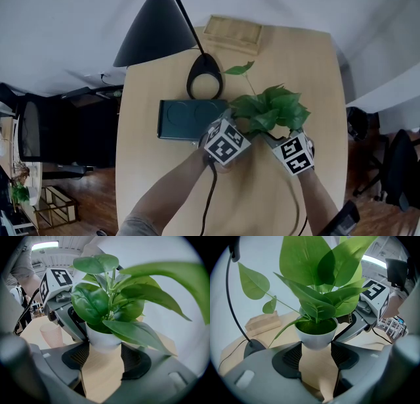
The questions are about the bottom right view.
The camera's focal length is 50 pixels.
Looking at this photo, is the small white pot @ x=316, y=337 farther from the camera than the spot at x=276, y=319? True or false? false
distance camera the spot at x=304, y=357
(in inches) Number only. 5.9
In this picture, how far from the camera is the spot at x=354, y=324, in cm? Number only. 9.4
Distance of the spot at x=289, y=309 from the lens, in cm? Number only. 48.8
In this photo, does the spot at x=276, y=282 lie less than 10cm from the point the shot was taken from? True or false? false
